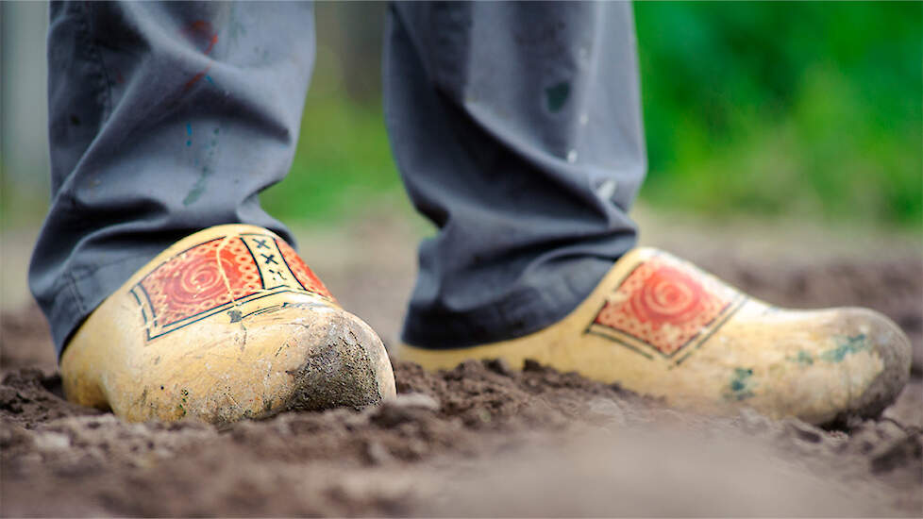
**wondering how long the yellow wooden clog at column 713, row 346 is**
285 mm

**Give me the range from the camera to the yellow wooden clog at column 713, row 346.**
743 mm

